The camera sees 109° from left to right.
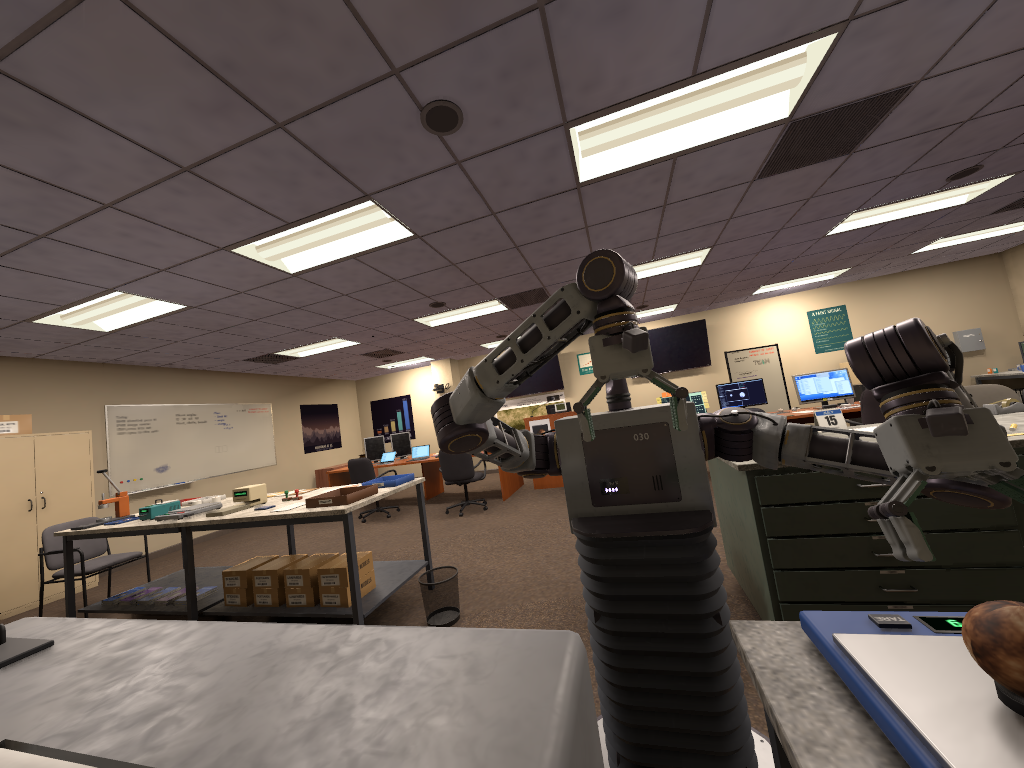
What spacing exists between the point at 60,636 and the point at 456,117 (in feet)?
7.076

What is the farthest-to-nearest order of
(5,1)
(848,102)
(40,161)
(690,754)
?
(848,102)
(40,161)
(5,1)
(690,754)

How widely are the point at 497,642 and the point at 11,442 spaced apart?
20.232 feet

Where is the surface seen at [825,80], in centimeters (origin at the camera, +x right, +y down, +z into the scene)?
(163.5, -158.3, 190.5)

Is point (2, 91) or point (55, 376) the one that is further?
point (55, 376)

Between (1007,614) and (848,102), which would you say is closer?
(1007,614)

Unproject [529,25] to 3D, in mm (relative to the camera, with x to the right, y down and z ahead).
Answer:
(68, -1395, 1421)

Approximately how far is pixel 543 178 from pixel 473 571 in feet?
9.987

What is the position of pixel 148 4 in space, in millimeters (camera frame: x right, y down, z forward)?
(-1180, -1232, 1186)

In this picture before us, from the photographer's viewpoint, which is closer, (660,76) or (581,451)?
(581,451)

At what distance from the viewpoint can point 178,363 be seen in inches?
215.70

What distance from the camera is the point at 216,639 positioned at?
22.03 inches

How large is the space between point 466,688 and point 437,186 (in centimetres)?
250.6

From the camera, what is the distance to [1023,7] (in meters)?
1.653

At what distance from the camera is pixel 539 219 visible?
2871 mm

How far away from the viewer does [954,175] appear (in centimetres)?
312.9

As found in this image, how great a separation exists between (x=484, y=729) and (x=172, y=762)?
0.969 ft

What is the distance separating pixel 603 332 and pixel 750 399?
18.906ft

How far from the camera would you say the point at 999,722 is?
334mm

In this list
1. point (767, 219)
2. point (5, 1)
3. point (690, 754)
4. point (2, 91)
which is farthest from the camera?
point (767, 219)

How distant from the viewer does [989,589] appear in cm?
137.3

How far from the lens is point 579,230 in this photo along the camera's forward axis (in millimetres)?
3148

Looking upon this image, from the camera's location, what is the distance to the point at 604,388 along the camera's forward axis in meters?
7.728
